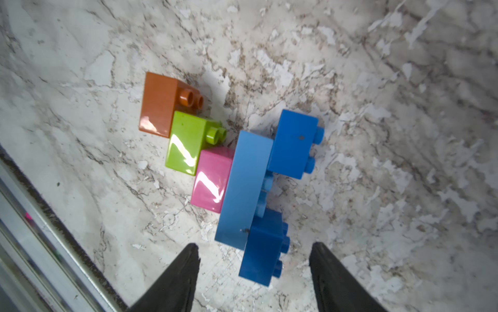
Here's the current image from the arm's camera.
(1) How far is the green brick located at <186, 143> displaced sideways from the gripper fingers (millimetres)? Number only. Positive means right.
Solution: -38
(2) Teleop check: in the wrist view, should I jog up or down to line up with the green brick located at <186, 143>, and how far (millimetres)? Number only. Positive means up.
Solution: 48
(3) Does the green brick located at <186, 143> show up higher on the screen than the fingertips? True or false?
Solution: true
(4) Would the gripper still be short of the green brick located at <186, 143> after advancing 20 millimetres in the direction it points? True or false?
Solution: true
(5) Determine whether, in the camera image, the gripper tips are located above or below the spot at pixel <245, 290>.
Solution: above
